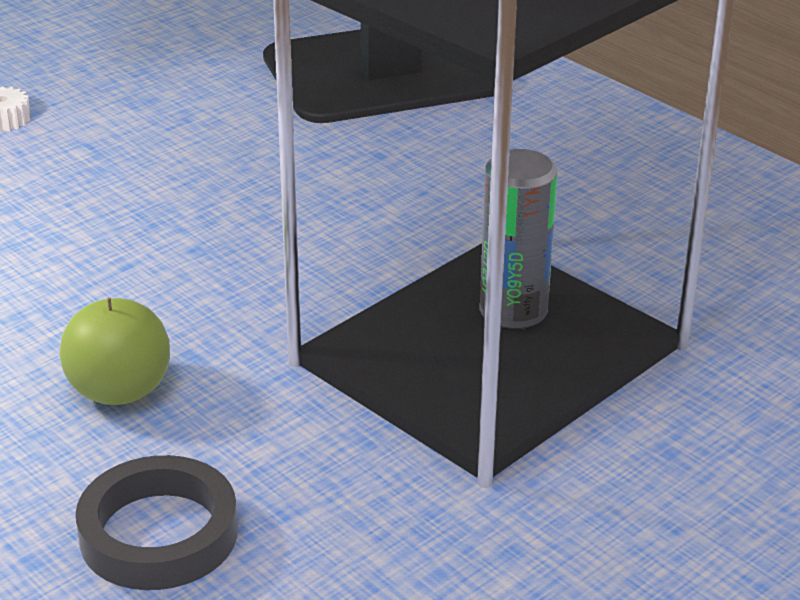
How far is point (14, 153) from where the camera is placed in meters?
1.492

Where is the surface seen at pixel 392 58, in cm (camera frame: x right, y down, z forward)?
(-0.7, -23.7, 158.9)

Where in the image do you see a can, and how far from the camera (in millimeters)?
(524, 238), 1194 millimeters

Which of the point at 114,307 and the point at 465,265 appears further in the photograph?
the point at 465,265

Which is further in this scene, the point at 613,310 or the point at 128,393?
the point at 613,310

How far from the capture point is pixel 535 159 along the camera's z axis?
47.00 inches

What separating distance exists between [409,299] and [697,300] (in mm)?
233

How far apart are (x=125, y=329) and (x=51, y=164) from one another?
0.377 metres

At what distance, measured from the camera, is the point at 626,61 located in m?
3.353

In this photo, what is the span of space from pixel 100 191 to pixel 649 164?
49.6 centimetres

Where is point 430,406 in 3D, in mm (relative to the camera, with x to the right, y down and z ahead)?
(22, 77, 1168)

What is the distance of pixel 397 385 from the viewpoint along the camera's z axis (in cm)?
118.8

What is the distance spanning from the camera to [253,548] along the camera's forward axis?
1.065m

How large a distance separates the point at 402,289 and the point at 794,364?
30.9cm

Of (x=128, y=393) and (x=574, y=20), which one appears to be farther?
(x=128, y=393)

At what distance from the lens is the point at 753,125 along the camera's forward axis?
3.130 metres

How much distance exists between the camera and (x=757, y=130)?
10.216 feet

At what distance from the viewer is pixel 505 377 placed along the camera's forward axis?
47.13 inches
